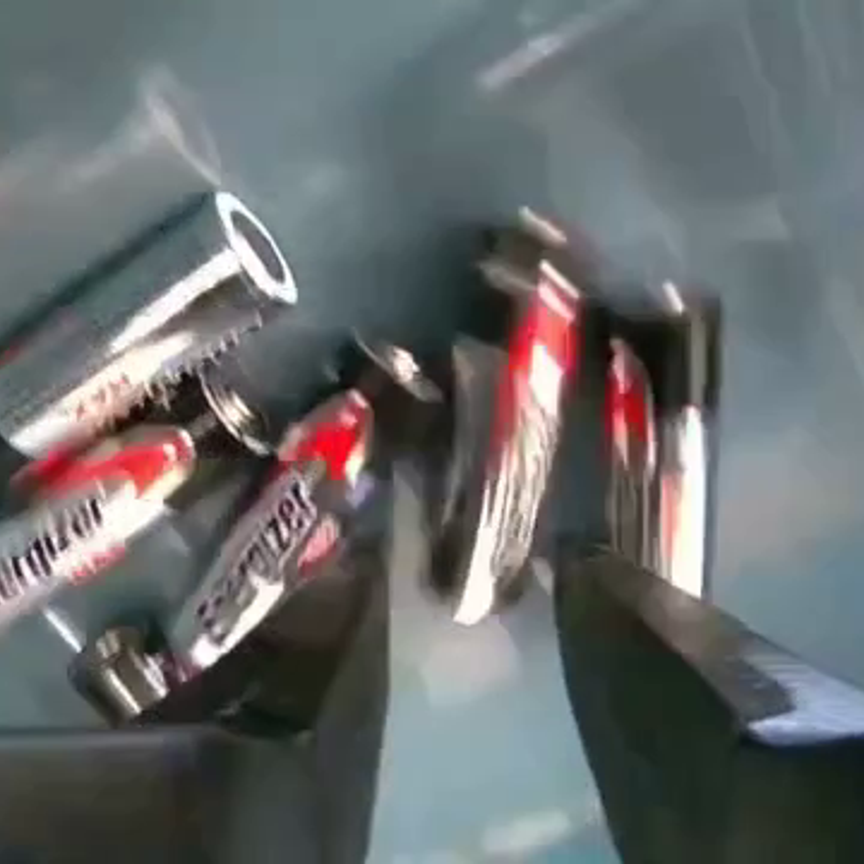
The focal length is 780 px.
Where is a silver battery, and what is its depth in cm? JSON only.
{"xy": [205, 286], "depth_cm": 9.4}
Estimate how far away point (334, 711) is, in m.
0.064
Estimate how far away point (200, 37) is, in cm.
8.6
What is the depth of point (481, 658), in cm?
14.3
